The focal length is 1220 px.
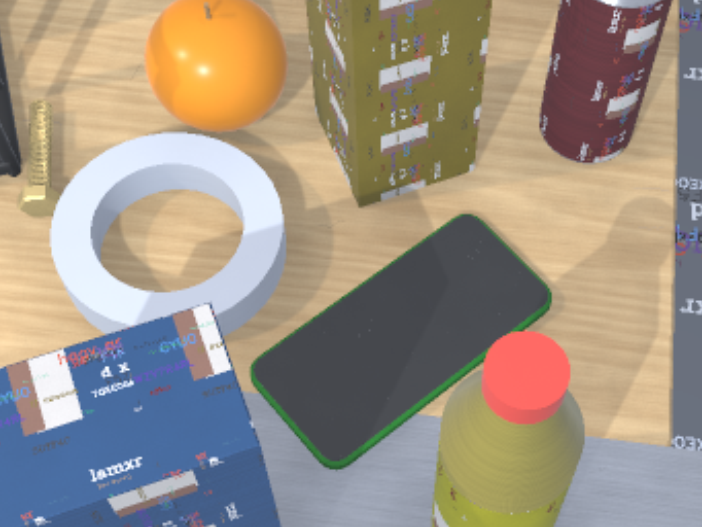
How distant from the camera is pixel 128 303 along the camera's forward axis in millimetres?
608

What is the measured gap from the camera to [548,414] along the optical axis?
417 millimetres

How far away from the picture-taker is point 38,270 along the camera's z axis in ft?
2.122

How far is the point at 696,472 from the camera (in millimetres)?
580

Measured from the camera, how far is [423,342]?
61.0 centimetres

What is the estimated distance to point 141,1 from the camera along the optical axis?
736 millimetres

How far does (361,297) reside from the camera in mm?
624

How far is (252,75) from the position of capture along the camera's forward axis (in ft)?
2.099

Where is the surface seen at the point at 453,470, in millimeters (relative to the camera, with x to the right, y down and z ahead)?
(39, 78, 457)

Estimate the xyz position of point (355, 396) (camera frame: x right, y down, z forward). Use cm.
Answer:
(0.2, 6.5, 59.7)
